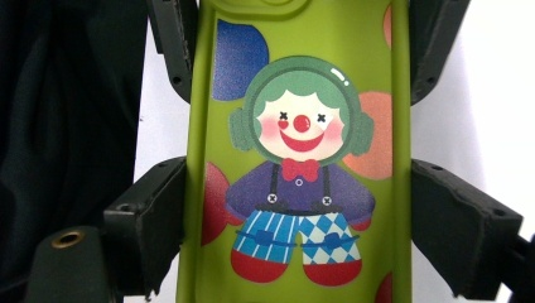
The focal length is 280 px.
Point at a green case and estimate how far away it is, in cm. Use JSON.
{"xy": [298, 210], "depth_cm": 7.7}
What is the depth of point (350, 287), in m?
0.075
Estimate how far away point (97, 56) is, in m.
0.246
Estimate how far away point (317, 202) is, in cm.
7.7
